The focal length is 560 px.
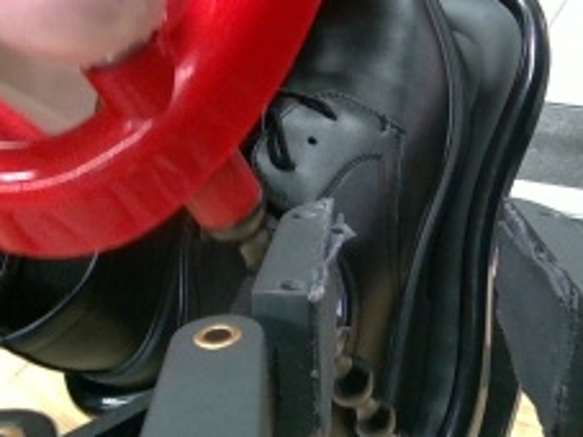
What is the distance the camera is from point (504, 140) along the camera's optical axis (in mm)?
262

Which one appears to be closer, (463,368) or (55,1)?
(55,1)

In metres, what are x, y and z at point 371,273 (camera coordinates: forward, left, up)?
(0.223, -0.033, -0.022)

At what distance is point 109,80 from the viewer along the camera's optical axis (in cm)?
10.7

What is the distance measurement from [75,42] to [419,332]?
0.649 ft

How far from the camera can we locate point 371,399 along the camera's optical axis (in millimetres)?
187

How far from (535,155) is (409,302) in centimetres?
132.5

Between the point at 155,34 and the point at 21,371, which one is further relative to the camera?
the point at 21,371

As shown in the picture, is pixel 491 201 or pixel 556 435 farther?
pixel 491 201

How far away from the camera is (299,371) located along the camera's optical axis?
0.078m

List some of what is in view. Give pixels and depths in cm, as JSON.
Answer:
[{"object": "black shoe", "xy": [368, 114], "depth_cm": 24.3}]

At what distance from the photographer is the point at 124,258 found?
299mm

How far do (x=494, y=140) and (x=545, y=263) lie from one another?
19.8 cm

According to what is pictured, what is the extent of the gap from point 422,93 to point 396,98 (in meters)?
0.015

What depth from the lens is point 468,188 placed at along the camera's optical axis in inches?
10.41

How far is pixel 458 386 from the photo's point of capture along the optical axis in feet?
0.802

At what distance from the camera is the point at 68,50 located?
100 millimetres

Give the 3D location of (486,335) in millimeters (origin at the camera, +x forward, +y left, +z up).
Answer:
(250, -92, -55)
